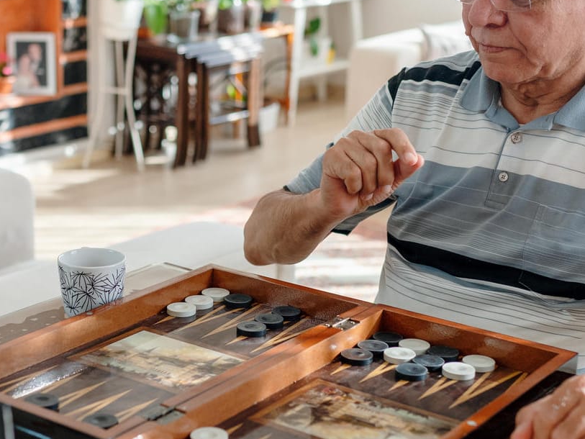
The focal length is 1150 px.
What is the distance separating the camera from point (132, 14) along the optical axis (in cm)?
473

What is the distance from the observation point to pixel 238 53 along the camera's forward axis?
5.07 m

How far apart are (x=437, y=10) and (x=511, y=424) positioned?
5336 mm

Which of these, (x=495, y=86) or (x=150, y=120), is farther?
(x=150, y=120)

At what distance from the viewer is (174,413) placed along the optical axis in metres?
1.08

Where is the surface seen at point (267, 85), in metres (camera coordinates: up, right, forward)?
(0.73, -0.14, 6.24)

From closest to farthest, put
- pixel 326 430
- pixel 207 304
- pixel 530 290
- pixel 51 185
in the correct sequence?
1. pixel 326 430
2. pixel 207 304
3. pixel 530 290
4. pixel 51 185

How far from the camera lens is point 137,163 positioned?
4.94 metres

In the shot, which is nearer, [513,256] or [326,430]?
[326,430]

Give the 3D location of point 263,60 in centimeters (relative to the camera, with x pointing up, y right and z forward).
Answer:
(86, -16, 623)

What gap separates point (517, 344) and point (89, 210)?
3.22 m

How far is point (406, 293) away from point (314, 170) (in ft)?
0.76

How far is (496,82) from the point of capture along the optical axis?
5.70ft

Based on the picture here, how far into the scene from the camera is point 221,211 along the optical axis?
432 cm

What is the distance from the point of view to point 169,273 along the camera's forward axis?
61.7 inches

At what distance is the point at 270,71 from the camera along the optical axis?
6.24 m

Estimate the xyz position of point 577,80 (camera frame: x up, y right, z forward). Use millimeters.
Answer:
(201, 411, 1681)

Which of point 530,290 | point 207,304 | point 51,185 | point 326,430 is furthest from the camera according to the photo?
point 51,185

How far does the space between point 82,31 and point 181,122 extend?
0.60m

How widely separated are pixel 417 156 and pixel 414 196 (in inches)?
15.2

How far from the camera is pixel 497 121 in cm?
171

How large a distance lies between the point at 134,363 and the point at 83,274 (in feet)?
0.58
